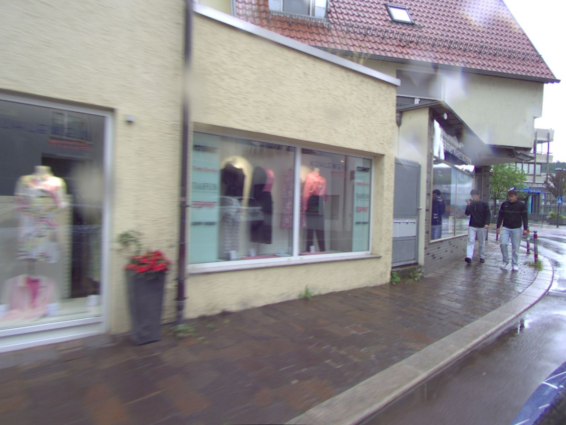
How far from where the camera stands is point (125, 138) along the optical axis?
378cm

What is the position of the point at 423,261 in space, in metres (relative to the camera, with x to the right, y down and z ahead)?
(2.95, 1.00, 7.50)

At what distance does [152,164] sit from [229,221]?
160 centimetres

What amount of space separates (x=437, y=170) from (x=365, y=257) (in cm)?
304

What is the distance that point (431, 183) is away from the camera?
24.7 feet

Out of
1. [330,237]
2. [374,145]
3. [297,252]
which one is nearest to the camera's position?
[297,252]

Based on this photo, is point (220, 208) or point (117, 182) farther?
point (220, 208)

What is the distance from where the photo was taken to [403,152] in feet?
25.5

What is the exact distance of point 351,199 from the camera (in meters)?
6.92

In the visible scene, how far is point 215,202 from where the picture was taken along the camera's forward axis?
538cm

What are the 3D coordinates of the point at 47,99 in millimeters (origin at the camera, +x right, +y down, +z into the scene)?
(-2348, -1082, 3410)

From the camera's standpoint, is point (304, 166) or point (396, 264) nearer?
point (304, 166)

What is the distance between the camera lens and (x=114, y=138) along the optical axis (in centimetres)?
377

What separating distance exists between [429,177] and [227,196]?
4.48 metres

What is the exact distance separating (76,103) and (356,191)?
14.7ft

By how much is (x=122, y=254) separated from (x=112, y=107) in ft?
5.03

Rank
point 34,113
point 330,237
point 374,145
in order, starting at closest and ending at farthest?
point 34,113 → point 374,145 → point 330,237

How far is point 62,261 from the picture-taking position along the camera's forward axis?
4293 mm

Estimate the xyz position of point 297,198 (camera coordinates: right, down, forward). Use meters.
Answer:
(0.22, -0.21, 5.49)

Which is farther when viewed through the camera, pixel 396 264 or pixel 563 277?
pixel 563 277

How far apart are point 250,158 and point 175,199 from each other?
195cm

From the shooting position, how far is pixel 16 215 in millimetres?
3735

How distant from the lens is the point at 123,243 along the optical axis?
11.9 feet
